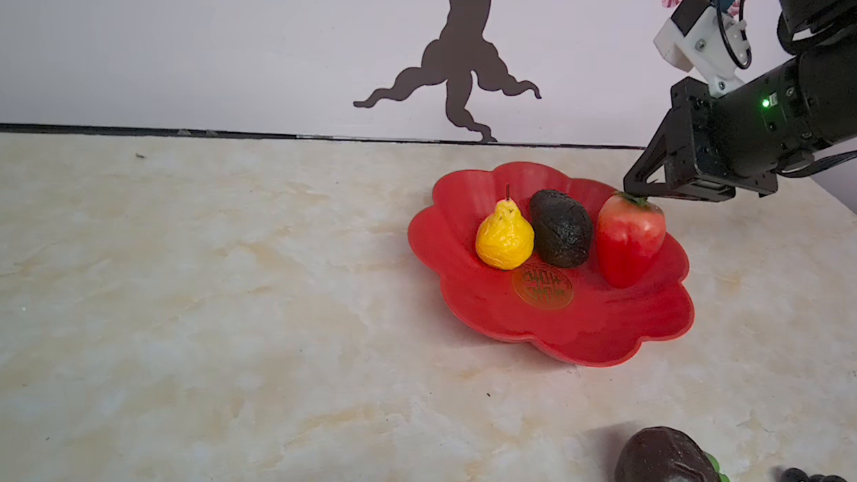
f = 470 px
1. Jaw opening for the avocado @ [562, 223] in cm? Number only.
5.7
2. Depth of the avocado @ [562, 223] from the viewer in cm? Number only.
43.5
